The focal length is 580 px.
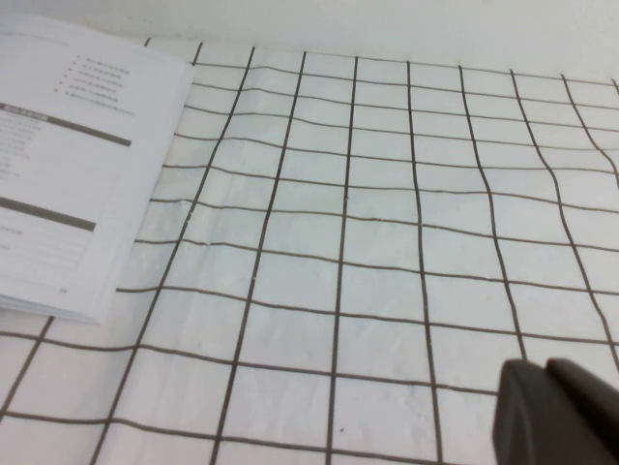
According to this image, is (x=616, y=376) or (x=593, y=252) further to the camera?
(x=593, y=252)

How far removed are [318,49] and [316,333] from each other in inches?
13.64

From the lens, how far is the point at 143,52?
1.646 ft

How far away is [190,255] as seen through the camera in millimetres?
347

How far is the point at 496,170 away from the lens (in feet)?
1.460

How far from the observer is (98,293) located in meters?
0.317

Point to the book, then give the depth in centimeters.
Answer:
(68,165), 37.6 centimeters

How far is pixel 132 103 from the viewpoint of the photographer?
446 mm

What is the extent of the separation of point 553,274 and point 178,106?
0.302m

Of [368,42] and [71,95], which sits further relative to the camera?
[368,42]

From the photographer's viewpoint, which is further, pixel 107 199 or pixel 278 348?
pixel 107 199

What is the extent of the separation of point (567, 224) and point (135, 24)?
420 mm

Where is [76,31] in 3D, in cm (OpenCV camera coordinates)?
(-19.1, -17.7, 49.0)

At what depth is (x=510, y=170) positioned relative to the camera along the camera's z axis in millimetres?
446

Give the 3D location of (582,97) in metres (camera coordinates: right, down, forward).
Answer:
(0.254, -0.136, 0.546)

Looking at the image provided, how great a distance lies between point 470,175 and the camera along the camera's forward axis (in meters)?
0.438

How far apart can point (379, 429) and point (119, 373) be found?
127 mm

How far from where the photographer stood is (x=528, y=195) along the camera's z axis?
1.389 ft
